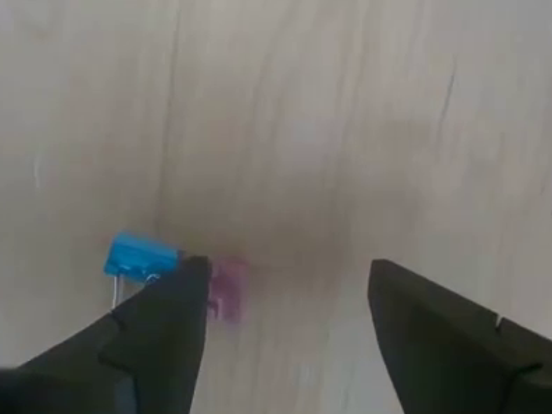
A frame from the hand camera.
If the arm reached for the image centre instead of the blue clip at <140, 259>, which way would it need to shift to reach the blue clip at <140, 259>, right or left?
Left.
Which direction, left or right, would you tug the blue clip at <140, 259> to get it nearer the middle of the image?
Right.
